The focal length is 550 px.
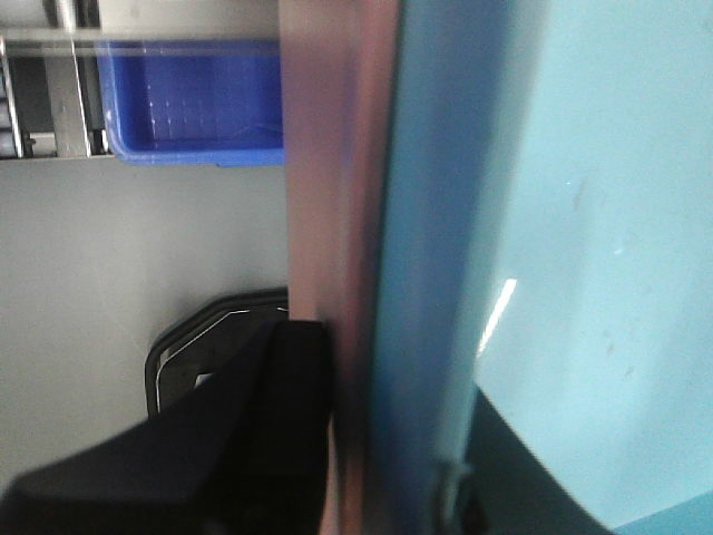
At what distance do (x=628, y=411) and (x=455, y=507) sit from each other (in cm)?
16.4

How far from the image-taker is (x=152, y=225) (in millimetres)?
1037

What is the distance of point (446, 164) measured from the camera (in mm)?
64

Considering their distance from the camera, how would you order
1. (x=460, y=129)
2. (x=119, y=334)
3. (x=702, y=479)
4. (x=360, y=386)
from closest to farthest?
(x=460, y=129)
(x=360, y=386)
(x=702, y=479)
(x=119, y=334)

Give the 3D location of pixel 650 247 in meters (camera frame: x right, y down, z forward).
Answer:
(0.099, 0.001, 0.179)

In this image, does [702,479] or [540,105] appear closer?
[540,105]

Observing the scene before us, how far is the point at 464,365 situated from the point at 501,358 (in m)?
0.127

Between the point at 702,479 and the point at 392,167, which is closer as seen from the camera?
the point at 392,167

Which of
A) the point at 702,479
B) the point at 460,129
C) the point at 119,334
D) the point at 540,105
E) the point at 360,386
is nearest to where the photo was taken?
the point at 460,129

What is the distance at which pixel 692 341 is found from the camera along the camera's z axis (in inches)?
7.74

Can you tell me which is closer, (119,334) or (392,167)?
(392,167)

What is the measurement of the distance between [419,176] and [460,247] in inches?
0.48

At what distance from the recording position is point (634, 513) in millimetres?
220

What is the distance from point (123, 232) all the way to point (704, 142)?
91.9 cm

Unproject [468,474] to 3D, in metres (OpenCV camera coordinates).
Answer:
(0.015, 0.028, 0.068)

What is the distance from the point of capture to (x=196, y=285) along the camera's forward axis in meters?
1.075

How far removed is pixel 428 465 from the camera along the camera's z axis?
0.221 feet

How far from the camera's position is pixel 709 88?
0.546 feet

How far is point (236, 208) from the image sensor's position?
3.437 feet

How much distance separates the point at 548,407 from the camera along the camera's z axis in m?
0.189

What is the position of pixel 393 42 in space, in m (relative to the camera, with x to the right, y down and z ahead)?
(0.006, -0.026, 0.070)

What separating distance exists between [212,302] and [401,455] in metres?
1.008

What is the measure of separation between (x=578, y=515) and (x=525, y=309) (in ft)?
0.392
